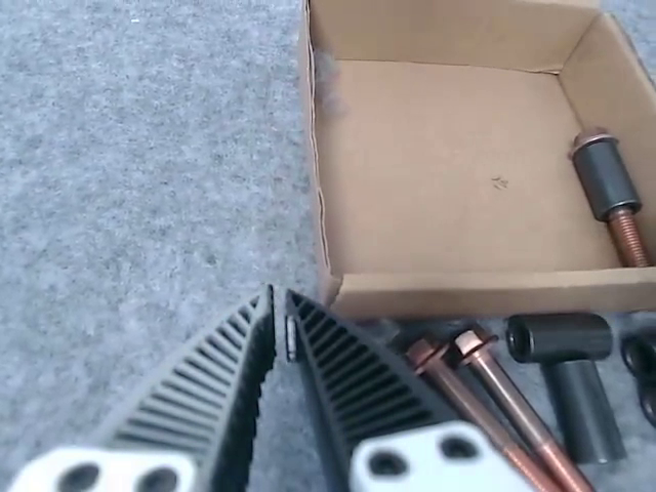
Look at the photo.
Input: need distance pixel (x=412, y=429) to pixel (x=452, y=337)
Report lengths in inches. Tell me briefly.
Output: About 3.7 inches apart.
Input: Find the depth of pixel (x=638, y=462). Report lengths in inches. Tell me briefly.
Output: Depth: 6.3 inches.
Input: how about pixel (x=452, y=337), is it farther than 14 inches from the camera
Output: no
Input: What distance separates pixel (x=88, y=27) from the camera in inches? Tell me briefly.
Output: Estimated at 9.4 inches.
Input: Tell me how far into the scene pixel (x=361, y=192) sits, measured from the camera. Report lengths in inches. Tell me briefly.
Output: Depth: 8.0 inches.
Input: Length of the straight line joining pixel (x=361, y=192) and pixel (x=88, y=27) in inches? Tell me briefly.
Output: About 6.7 inches apart.
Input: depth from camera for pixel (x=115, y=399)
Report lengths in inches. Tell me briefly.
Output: I'd estimate 6.0 inches.
